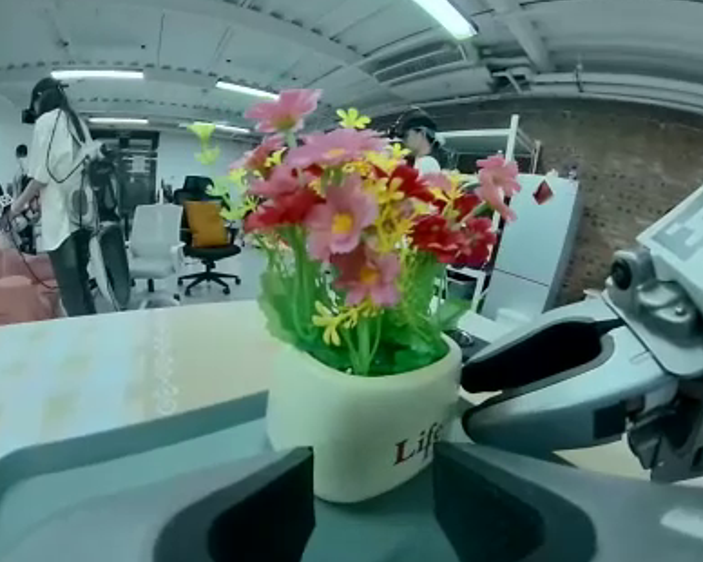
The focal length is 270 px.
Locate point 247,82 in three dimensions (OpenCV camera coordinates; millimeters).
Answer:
(-1727, -3305, 3970)

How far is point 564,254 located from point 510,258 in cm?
46.2

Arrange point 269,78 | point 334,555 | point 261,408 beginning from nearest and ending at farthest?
1. point 334,555
2. point 261,408
3. point 269,78

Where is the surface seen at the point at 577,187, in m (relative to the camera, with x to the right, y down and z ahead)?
(1.660, -0.751, 1.650)

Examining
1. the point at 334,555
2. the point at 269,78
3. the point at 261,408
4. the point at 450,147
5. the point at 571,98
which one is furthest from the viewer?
the point at 269,78

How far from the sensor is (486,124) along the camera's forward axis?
9.078 feet

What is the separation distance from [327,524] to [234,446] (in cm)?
7.8

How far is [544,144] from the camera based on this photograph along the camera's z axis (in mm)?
2290

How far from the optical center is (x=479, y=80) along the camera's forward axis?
2462 mm

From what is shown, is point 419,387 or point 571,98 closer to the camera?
point 419,387

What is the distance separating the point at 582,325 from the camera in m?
0.14

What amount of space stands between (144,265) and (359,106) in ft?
13.42

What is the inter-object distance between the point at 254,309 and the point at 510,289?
2.29 metres

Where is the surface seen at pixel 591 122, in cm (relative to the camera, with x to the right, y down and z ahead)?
(220.3, -158.3, 188.9)

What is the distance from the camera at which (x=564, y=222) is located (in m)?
1.74

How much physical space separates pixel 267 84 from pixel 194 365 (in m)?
5.24

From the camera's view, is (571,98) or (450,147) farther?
(450,147)

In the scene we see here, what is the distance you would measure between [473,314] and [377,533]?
0.47 metres

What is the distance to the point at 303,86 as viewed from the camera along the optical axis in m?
4.03

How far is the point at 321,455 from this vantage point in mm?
118

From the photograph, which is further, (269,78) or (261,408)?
(269,78)

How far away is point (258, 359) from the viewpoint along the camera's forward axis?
0.26 metres

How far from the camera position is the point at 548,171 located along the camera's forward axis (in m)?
2.29
